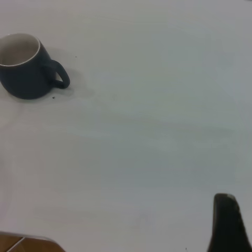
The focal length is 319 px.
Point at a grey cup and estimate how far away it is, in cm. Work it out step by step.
Position in the image: (23, 73)
Edges: (18, 33), (41, 96)
Apparent size = √((41 − 18)² + (96 − 33)²) = 67 px
Real size ≈ 10.8 cm
Depth = focal length × real size ÷ apparent size = 319 × 10.8 ÷ 67 = 51.4 cm
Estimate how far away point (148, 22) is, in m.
0.658
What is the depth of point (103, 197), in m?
0.469
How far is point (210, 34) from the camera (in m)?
0.641
